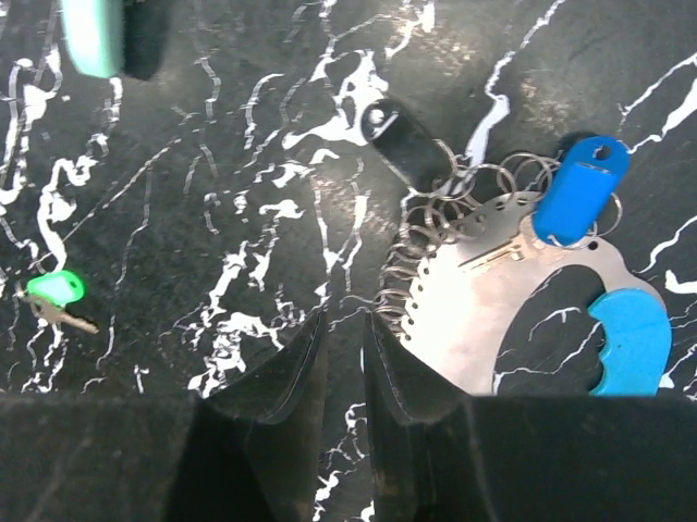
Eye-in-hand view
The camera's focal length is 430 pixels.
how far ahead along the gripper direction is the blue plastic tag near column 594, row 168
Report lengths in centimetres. 5.2 centimetres
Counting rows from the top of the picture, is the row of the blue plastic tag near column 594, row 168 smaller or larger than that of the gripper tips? smaller
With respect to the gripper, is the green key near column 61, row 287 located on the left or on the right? left
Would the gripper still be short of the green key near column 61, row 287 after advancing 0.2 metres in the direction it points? no
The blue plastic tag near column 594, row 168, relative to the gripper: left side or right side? right
